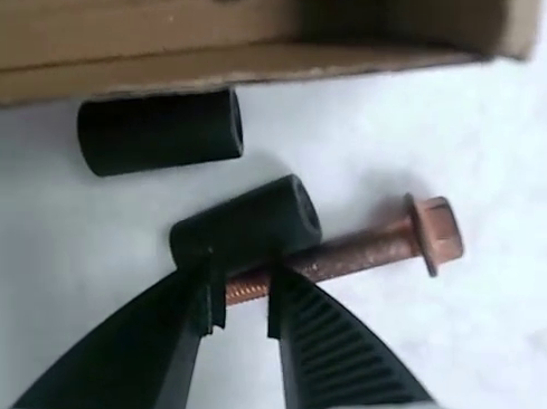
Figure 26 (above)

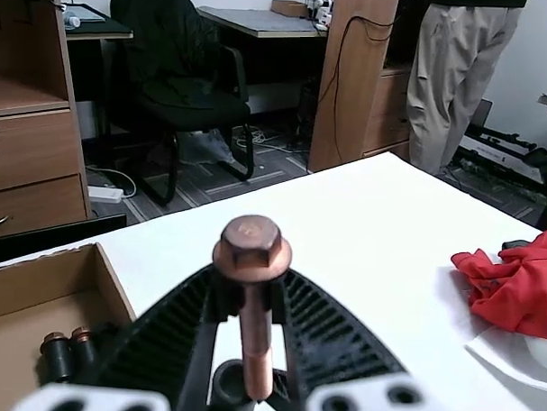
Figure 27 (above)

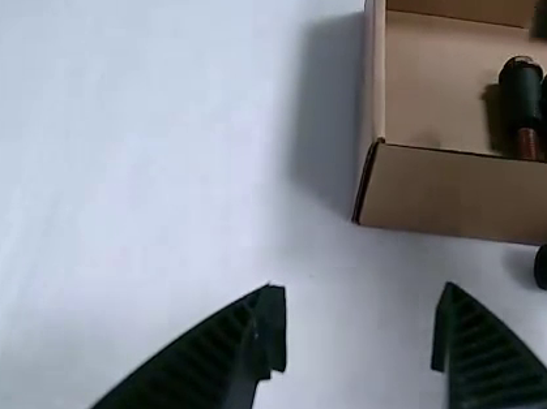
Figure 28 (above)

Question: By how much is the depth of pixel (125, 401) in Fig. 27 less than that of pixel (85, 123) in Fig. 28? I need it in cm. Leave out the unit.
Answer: 20.8

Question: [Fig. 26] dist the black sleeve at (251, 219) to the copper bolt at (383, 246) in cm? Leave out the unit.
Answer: 3.1

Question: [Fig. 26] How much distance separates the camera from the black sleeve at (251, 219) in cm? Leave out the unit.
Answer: 11.5

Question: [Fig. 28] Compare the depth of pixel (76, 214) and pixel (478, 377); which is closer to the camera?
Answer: pixel (478, 377)

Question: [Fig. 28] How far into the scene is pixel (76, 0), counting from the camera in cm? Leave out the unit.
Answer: 34.2

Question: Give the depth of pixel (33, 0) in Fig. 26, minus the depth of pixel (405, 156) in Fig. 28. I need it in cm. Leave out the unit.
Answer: -11.2

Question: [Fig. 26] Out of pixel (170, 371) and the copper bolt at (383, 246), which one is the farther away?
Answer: copper bolt at (383, 246)

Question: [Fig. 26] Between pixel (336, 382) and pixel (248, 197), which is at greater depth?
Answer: pixel (248, 197)

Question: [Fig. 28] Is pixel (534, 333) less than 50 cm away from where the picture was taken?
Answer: Yep.

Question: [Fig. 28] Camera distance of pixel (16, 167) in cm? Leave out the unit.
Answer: 26.2

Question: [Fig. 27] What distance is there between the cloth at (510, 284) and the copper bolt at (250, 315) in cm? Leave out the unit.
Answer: 36.7

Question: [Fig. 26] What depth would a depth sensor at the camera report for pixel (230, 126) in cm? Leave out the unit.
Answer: 9.9

